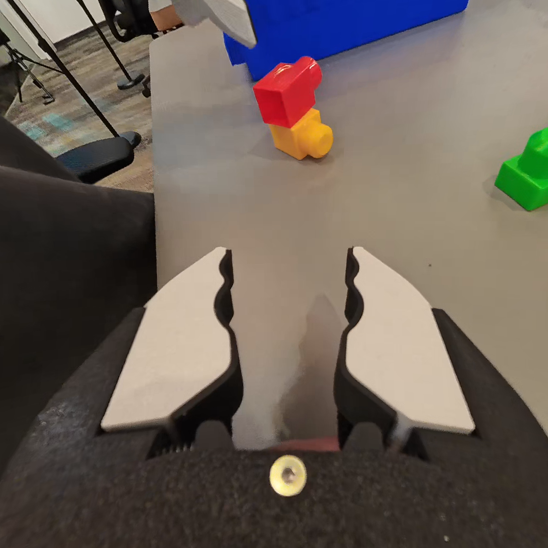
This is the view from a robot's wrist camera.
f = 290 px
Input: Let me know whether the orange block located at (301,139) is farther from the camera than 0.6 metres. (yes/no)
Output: No.
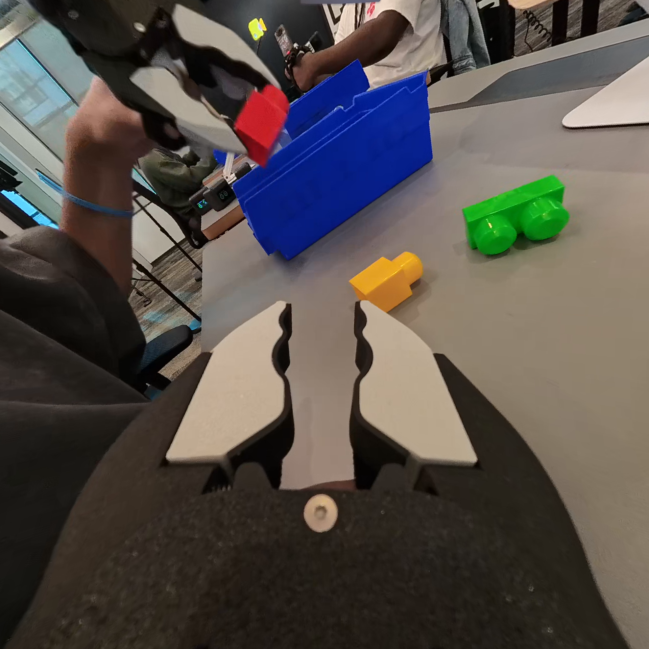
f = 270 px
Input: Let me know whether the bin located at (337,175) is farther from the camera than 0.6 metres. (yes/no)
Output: No.
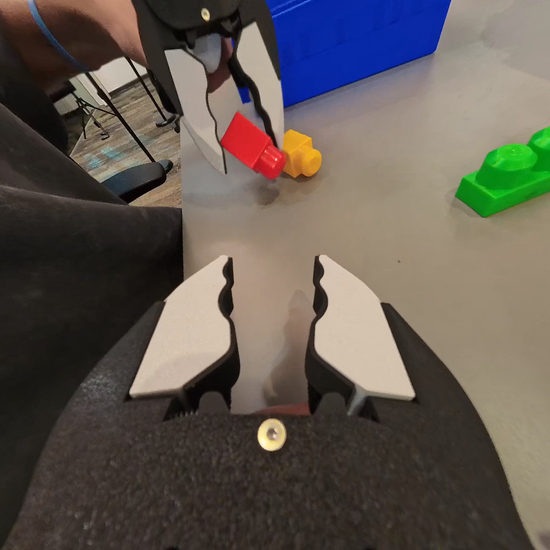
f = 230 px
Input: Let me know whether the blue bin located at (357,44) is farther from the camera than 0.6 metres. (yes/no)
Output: No.
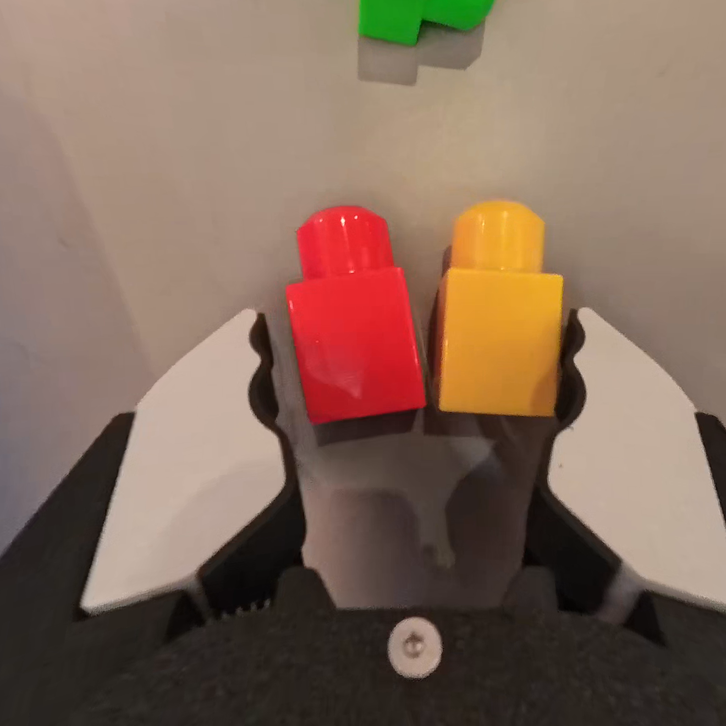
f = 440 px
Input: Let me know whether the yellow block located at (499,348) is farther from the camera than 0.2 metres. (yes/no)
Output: No.
